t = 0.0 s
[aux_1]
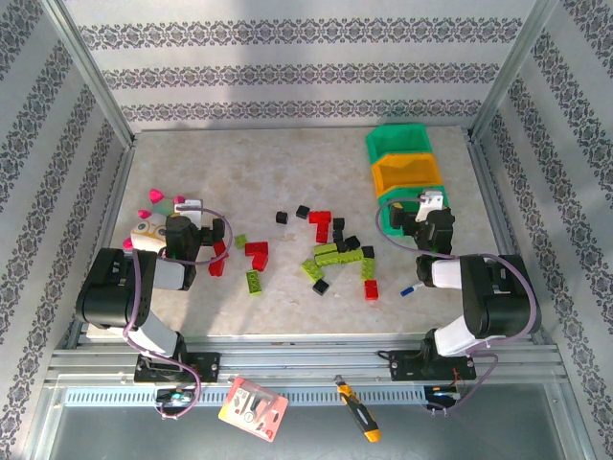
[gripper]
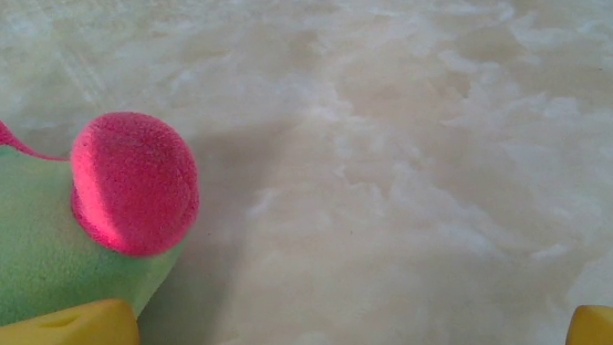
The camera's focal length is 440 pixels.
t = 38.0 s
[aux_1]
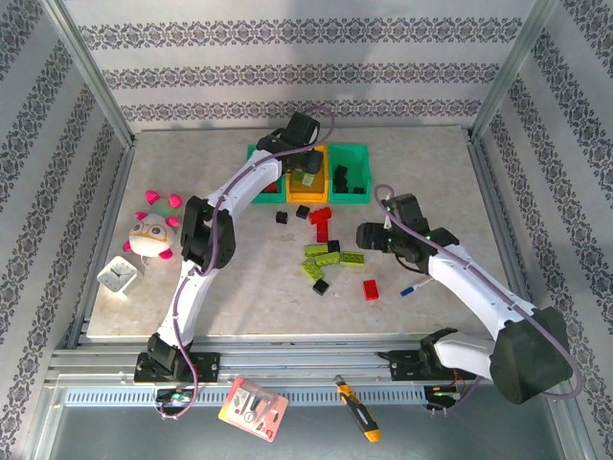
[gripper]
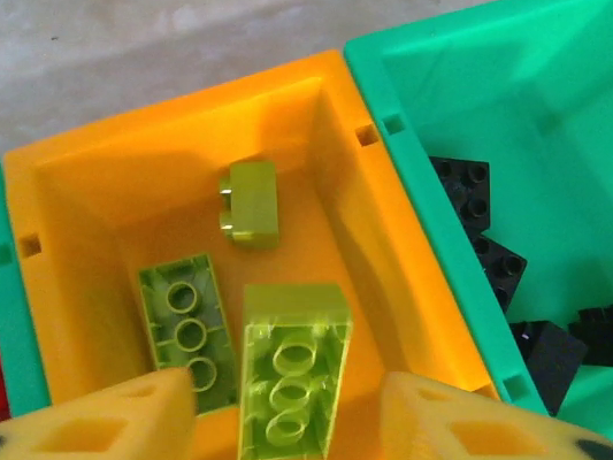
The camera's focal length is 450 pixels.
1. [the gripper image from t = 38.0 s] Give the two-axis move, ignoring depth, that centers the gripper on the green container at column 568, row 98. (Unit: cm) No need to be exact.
right 13 centimetres, up 3 centimetres
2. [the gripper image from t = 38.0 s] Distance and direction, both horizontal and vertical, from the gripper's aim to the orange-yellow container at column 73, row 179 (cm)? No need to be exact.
left 7 centimetres, up 2 centimetres
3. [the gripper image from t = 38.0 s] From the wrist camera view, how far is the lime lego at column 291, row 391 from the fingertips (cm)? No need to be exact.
4 centimetres
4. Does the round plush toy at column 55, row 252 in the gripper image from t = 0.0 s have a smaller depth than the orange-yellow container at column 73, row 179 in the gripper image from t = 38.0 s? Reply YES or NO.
YES
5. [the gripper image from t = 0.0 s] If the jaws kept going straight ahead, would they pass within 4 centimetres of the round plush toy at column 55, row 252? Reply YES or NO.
NO
